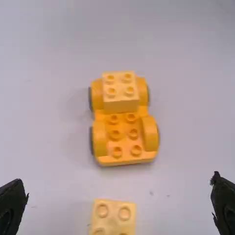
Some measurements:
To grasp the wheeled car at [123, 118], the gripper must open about 0.055 m.
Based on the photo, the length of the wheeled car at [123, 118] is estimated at 0.088 m.
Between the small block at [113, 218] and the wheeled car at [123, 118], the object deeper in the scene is the wheeled car.
